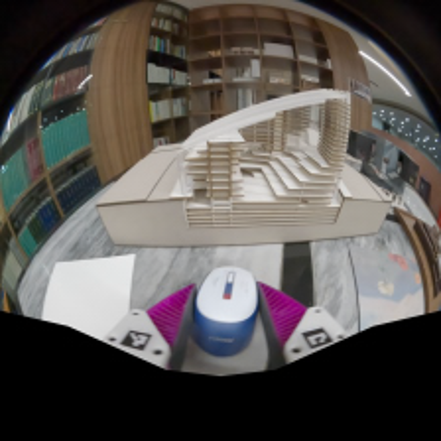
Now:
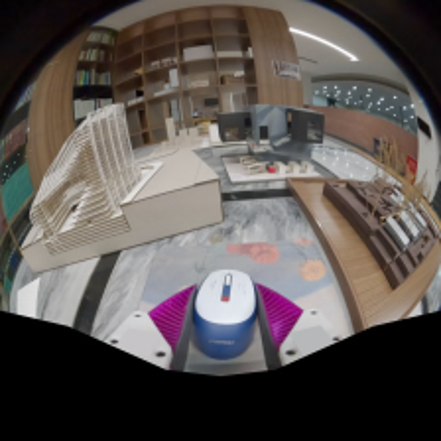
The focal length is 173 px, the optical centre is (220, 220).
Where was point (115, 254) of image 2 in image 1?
[303, 245]
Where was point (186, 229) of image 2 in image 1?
[361, 233]
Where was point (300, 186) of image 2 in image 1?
[402, 216]
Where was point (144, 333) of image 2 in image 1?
on the gripper
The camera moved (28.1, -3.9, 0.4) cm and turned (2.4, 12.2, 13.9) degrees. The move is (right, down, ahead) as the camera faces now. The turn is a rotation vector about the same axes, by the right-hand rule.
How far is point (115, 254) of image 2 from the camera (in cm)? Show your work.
In image 1: (303, 245)
Lens distortion: too large to triangulate
Estimated depth ≈ 27.1 cm
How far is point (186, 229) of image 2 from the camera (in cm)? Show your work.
In image 1: (361, 233)
Lens distortion: too large to triangulate
Estimated depth ≈ 30.2 cm
